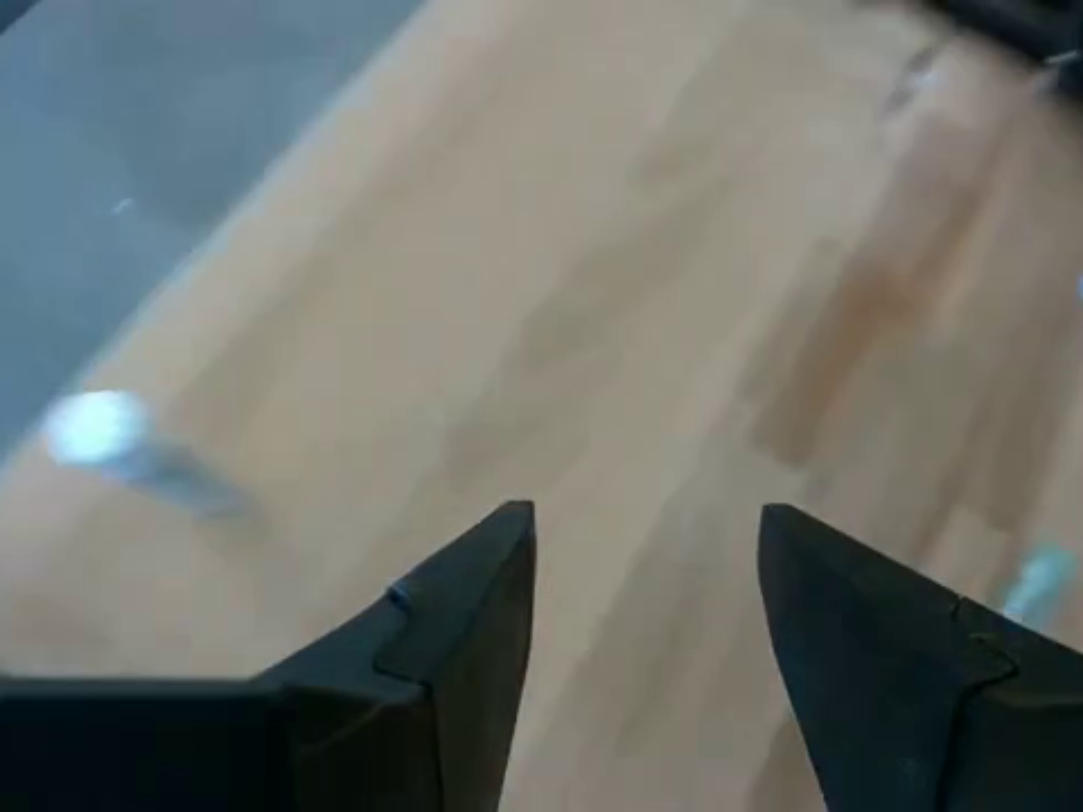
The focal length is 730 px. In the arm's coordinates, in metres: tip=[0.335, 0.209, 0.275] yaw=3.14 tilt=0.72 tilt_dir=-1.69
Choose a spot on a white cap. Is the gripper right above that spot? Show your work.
White cap: at (100, 420)
Spot straight below the gripper: (584, 621)
Gap right in the image ~ -0.121 m
Gap up in the image ~ 0.039 m
Image right, in the arm's axes = (cos(yaw), sin(yaw)) = (cos(3.14), sin(3.14)) = (-1.000, 0.002)
Image up, in the arm's axes = (-sin(yaw), cos(yaw)) = (-0.002, -1.000)
Move = gap right * image right + gap up * image up = -0.121 * (-1.000, 0.002) + 0.039 * (-0.002, -1.000) = (0.121, -0.039) m
New position = tip + move = (0.335, 0.209) + (0.121, -0.039) = (0.456, 0.170) m
Length of the move = sqrt(0.121**2 + (-0.039)**2) = 0.127 m
Lined up (within 0.02 m)? 0.127 >= 0.02, so no
